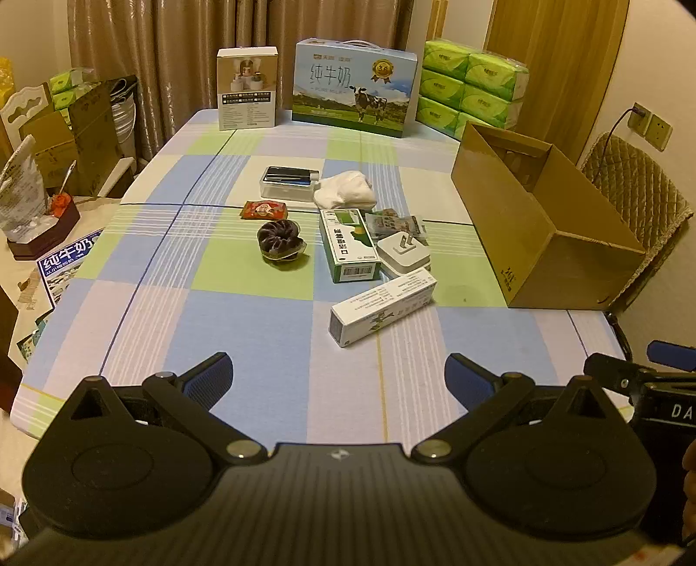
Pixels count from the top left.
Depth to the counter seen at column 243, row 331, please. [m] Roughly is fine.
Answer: 0.32
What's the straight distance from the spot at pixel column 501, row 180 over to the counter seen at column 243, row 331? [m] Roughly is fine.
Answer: 0.39
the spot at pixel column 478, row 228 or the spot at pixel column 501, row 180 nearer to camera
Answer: spot at pixel column 501, row 180
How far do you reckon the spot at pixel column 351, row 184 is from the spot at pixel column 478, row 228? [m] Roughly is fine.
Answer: 0.22
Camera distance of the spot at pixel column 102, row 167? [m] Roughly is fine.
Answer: 1.00
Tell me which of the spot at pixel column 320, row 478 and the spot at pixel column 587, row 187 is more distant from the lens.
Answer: spot at pixel column 587, row 187
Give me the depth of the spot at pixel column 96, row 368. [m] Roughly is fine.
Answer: 0.26
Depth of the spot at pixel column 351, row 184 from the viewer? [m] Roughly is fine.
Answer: 0.45
